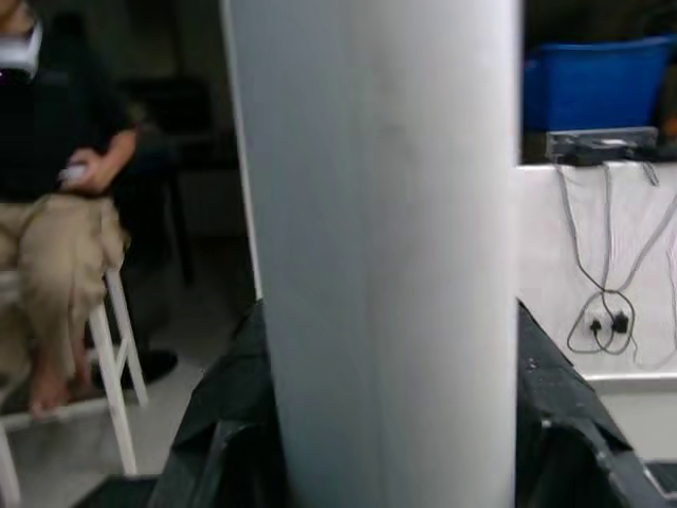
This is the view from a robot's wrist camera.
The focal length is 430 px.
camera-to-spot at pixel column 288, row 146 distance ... 5.7 cm.
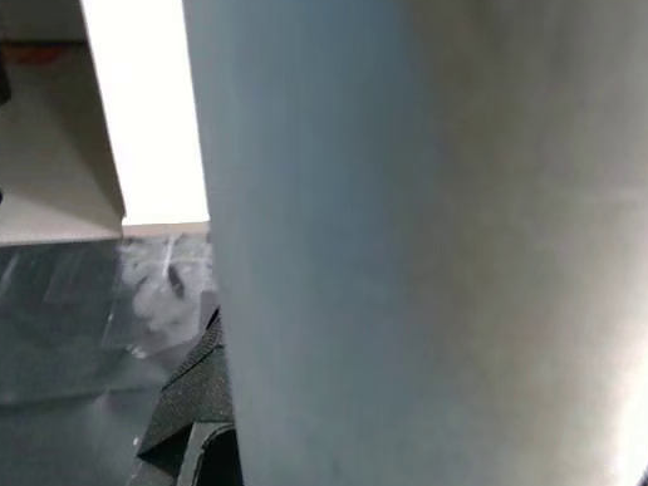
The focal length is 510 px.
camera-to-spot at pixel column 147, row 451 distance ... 6.6 cm.
